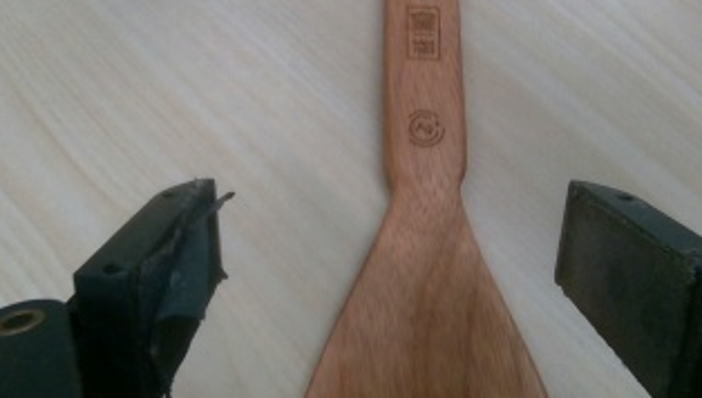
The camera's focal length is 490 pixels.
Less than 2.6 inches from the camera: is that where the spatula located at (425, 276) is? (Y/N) N.
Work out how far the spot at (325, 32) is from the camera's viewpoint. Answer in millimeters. About 164 millimeters from the camera.
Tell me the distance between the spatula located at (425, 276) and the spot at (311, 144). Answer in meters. Looks like 0.054 meters.
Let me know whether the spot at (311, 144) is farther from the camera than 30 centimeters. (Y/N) N.
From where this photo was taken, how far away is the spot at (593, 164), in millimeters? Estimated at 155 millimeters.
